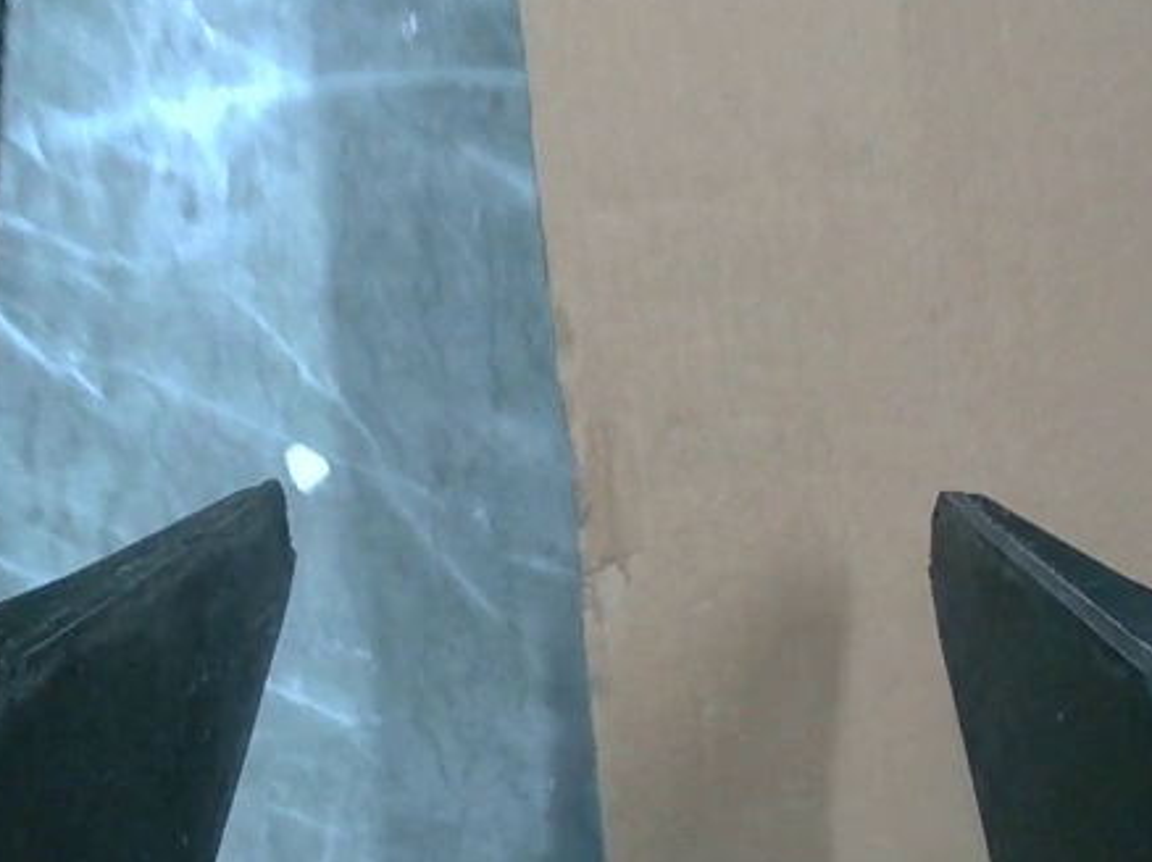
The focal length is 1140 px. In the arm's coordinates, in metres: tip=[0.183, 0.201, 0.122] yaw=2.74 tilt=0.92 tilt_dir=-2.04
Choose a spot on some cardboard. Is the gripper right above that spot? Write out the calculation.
Cardboard: at (1132, 116)
Going straight down, the gripper lands at: (605, 514)
Offset right in the image ≈ 0.089 m
Offset up in the image ≈ 0.065 m
Image right, in the arm's axes = (cos(yaw), sin(yaw)) = (cos(2.74), sin(2.74)) = (-0.920, 0.391)
Image up, in the arm's axes = (-sin(yaw), cos(yaw)) = (-0.391, -0.920)
Move = offset right * image right + offset up * image up = 0.089 * (-0.920, 0.391) + 0.065 * (-0.391, -0.920) = (-0.107, -0.025) m
New position = tip + move = (0.183, 0.201) + (-0.107, -0.025) = (0.076, 0.176) m
Distance to move = sqrt((-0.107)^2 + (-0.025)^2) = 0.110 m
Lined up (within 0.02 m)? 0.110 >= 0.02, so no
